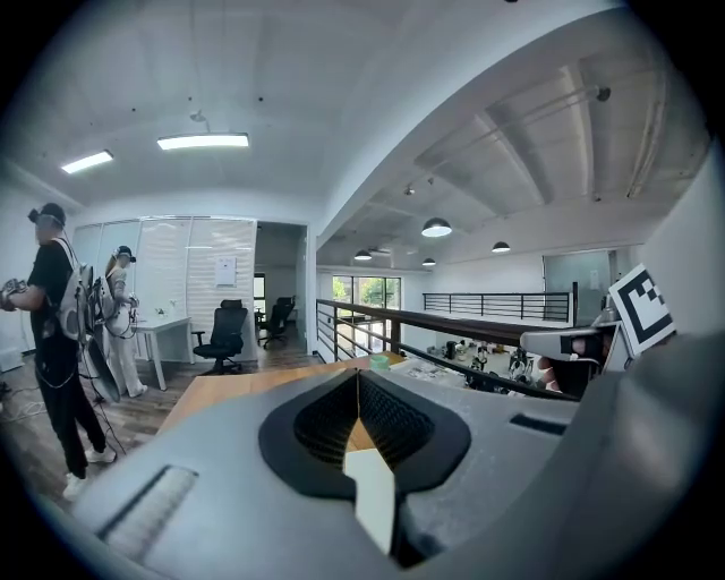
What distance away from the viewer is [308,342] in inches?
113.26

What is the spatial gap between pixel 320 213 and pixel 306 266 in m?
1.03

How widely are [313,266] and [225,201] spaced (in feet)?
6.26

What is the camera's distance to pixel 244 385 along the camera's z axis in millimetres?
547

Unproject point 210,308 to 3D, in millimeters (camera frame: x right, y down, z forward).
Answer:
(-2341, 347, 2140)

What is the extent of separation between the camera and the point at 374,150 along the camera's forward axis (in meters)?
1.27

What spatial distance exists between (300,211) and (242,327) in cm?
220.5

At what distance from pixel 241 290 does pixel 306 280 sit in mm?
1074

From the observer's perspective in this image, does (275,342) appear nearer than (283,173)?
No

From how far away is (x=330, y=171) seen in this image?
2.50 m

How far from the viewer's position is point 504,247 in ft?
12.69

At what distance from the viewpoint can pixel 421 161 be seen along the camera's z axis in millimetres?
2710

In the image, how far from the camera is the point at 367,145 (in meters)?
1.40

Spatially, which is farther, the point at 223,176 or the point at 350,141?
the point at 223,176

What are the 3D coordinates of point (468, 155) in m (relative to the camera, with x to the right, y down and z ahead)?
(1.996, -2.433, 2.400)

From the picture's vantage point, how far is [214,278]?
219.2cm

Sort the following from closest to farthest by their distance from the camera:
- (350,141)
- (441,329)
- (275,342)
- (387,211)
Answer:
1. (441,329)
2. (350,141)
3. (275,342)
4. (387,211)

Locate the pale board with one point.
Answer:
[372,493]
